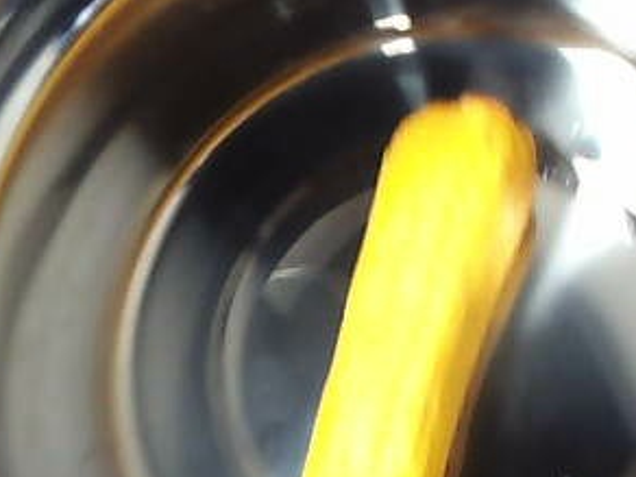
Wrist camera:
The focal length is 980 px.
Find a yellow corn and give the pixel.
(419, 349)
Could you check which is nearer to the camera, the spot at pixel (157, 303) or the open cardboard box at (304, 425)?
I can't find the open cardboard box in this picture.
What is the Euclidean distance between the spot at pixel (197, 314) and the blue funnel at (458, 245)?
I can't see the blue funnel here.
